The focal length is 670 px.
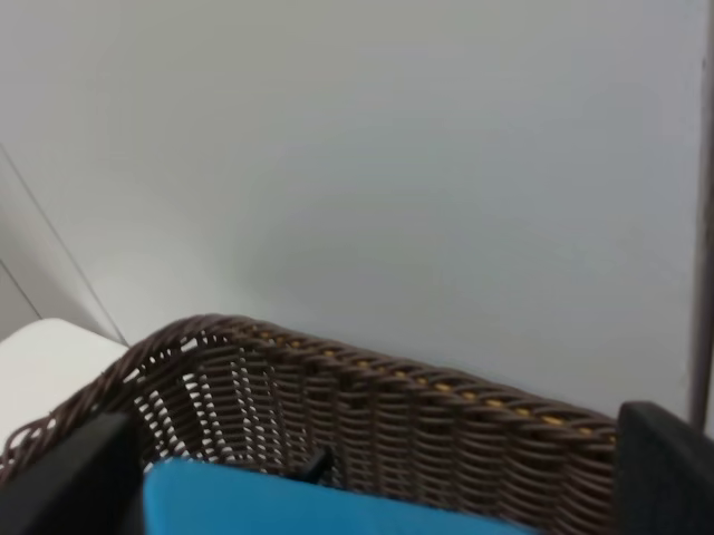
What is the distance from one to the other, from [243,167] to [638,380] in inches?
9.65

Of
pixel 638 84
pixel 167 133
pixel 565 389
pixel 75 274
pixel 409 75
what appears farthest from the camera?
pixel 75 274

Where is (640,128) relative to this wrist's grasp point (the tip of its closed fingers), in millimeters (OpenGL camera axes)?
(102, 84, -134)

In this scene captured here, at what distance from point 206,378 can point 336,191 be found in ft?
0.536

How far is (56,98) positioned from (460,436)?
35.2 centimetres

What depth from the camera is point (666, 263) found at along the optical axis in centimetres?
28.3

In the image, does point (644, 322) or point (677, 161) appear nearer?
point (677, 161)

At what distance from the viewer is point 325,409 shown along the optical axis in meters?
0.401

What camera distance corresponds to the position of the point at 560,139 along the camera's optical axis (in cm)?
27.5

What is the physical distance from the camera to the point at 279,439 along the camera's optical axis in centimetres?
42.9

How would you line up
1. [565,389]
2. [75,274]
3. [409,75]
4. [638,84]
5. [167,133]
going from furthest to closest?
[75,274] > [167,133] > [565,389] > [409,75] > [638,84]

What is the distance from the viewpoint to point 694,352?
0.991 feet

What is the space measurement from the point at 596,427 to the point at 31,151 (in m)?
0.460

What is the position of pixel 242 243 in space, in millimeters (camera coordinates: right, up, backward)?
(-76, 19, -453)

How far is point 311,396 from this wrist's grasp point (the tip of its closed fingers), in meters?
0.286

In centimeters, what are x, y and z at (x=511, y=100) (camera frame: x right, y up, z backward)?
(6.4, 7.0, -27.7)

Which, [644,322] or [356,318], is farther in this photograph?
[356,318]

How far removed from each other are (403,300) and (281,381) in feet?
0.296

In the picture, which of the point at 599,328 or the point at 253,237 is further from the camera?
the point at 253,237

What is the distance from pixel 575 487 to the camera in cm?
32.2

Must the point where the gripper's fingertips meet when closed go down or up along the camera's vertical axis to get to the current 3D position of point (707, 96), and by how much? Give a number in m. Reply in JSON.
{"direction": "up", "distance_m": 0.091}

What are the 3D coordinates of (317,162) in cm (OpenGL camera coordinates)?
(-2.0, 6.0, -36.3)

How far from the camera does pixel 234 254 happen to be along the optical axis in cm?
46.7

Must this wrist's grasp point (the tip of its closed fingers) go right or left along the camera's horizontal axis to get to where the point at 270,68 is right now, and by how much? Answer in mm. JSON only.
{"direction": "left", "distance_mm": 47}

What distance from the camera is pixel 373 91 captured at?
31.4cm

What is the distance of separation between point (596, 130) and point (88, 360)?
1.617 ft

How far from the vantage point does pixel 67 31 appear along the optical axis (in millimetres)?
418
